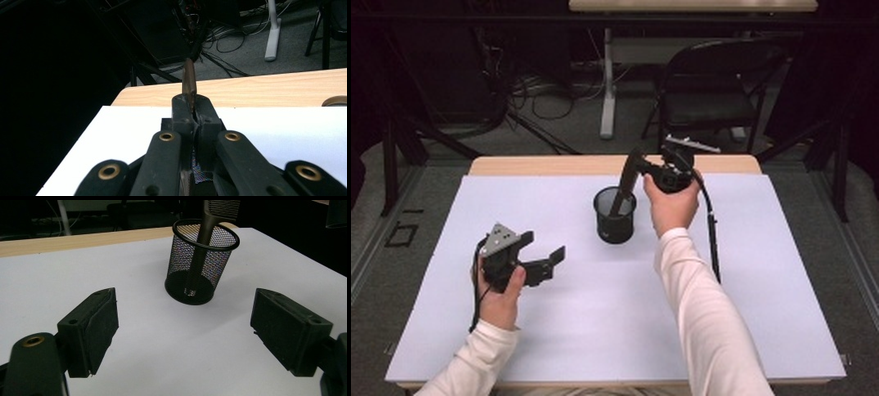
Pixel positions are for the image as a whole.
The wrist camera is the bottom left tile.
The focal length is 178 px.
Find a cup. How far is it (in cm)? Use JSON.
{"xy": [202, 261], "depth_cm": 22.0}
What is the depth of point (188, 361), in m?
0.203
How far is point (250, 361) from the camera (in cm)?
21.6
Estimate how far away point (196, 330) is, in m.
0.237
